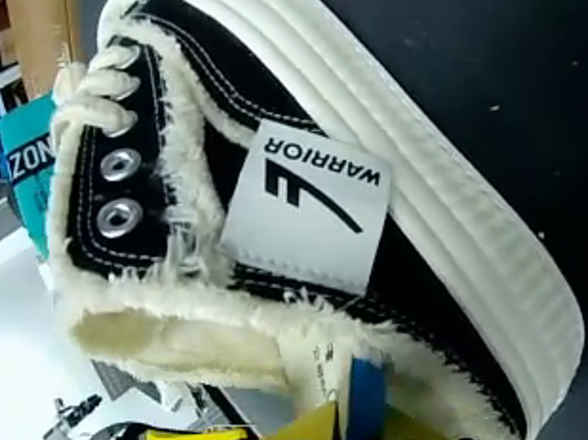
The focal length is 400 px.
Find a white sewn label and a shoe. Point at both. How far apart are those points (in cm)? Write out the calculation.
White sewn label: at (314, 204), depth ≈ 9.1 cm
Shoe: at (343, 86), depth ≈ 10.5 cm
Gap across the image ≈ 3.6 cm
Depth gap = 10.5 − 9.1 = 1.4 cm
Total distance = √(gap across the image² + depth gap²) = √(3.6² + 1.4²) = 3.9 cm
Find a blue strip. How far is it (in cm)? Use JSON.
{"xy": [362, 404], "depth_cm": 9.4}
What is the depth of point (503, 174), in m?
0.106
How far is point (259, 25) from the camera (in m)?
0.105
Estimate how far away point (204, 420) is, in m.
1.264
